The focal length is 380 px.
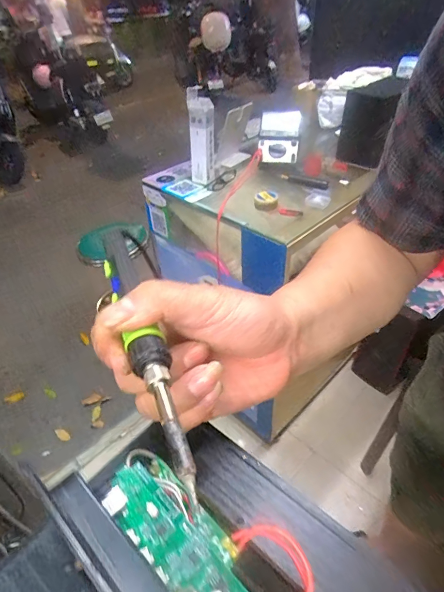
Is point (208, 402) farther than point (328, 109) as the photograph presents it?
No

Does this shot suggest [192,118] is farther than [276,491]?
Yes

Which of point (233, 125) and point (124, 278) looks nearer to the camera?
point (233, 125)

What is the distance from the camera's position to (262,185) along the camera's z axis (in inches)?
39.75

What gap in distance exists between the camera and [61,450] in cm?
155.1

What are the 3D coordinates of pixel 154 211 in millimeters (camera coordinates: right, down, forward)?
(-194, -243, 1081)

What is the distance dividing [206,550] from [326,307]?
18.0 cm

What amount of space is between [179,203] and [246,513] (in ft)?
3.005

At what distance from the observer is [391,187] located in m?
0.343

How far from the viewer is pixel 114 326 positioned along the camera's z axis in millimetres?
196

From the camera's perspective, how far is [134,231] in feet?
5.987

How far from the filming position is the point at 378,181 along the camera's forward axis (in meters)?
0.360

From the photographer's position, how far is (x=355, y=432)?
133.3 centimetres

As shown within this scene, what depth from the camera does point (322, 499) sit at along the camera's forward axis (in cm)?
123.5

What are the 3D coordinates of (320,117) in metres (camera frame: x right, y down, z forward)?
(0.371, -0.671, 1.415)

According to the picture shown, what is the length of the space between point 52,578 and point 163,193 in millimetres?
929

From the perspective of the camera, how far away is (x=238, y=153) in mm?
1210

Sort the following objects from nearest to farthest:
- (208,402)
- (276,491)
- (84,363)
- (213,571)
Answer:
(213,571) → (208,402) → (276,491) → (84,363)

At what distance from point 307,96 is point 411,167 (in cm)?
128.1

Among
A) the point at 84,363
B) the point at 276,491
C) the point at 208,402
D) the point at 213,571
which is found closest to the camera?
the point at 213,571

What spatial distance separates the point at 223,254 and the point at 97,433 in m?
1.039

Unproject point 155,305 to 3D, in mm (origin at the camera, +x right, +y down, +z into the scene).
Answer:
(-36, 5, 199)

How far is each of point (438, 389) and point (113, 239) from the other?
1482 millimetres
